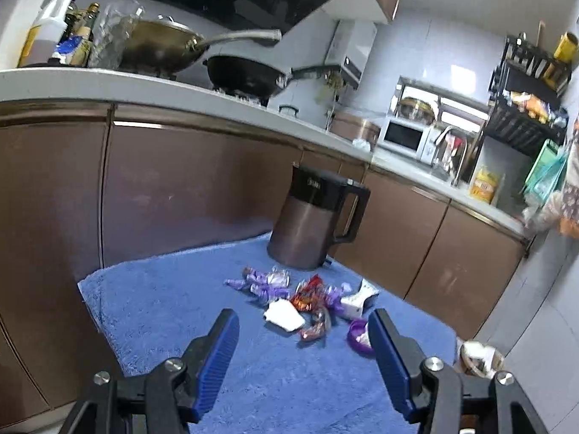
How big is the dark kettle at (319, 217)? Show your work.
Physical size ≈ 24.9 cm
Edges: (303, 270), (333, 173)
Apparent size = sqrt((333 - 303)^2 + (270 - 173)^2) = 102 px
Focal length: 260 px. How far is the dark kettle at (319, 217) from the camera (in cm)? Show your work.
Distance from the camera = focal length * physical size / apparent size = 260 * 24.9 / 102 = 63.5 cm
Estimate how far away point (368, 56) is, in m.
1.501
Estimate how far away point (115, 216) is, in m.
0.375
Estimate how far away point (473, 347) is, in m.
0.810
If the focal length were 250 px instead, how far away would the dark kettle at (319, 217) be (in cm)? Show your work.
Distance from the camera = focal length * physical size / apparent size = 250 * 24.9 / 102 = 61.0 cm
